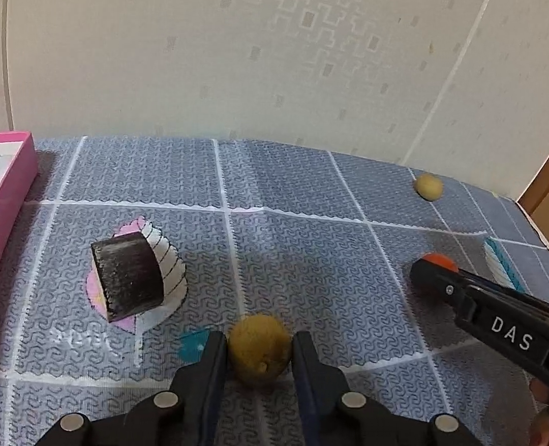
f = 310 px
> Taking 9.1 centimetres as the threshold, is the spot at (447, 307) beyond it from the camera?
Yes.
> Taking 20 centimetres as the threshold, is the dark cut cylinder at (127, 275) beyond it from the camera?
No.
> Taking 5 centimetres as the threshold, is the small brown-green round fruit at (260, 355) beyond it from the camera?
Yes.
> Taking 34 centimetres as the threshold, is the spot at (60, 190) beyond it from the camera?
No.
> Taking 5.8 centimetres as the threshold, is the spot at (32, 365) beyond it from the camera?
Yes.
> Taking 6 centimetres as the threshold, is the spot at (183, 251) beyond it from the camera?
Yes.
